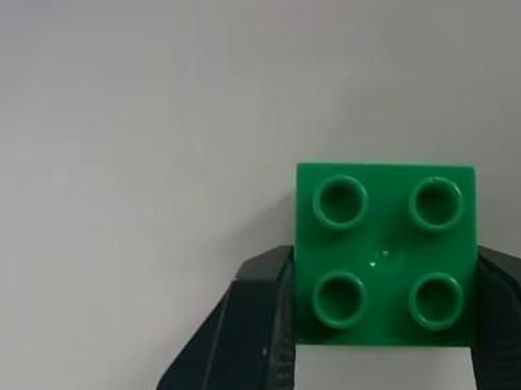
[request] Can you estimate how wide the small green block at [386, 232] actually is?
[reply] approximately 3.1 cm
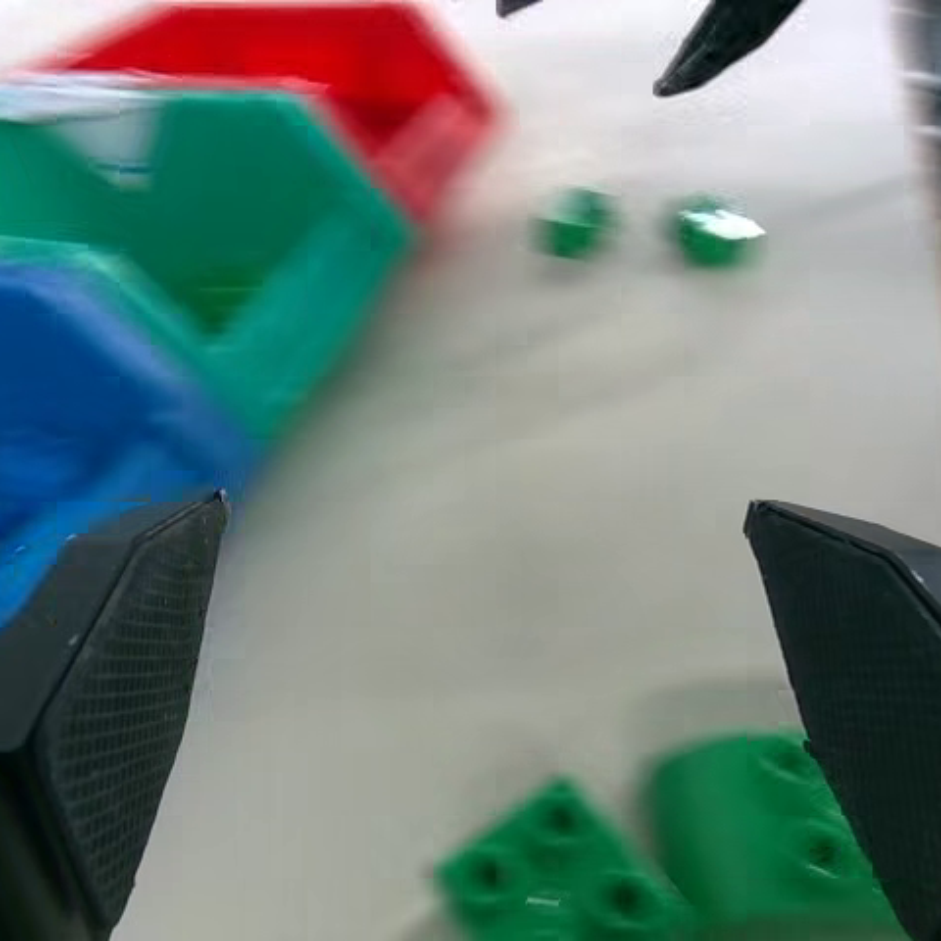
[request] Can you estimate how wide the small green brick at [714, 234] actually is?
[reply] approximately 3.2 cm
